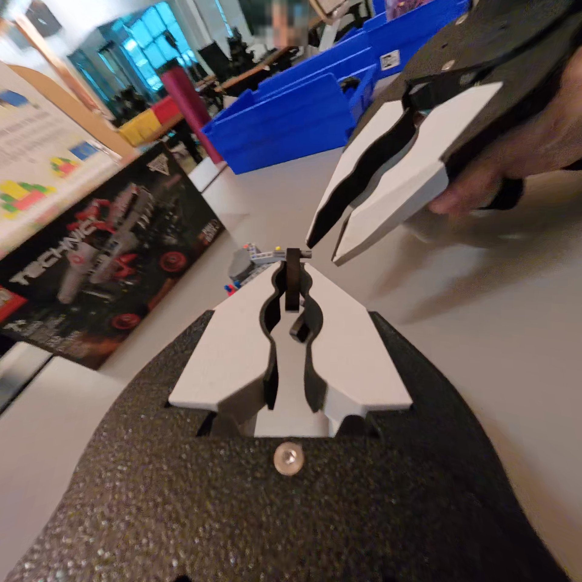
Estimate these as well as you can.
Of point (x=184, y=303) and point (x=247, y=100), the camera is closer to point (x=184, y=303).
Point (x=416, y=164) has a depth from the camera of 11.4 centimetres.
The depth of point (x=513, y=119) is 10.1 centimetres.
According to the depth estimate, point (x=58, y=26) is 449.3 centimetres from the camera.
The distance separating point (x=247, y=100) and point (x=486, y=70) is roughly 60.3 centimetres.
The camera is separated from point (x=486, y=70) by 11.5 centimetres.
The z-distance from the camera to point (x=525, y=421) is 12.3 centimetres.
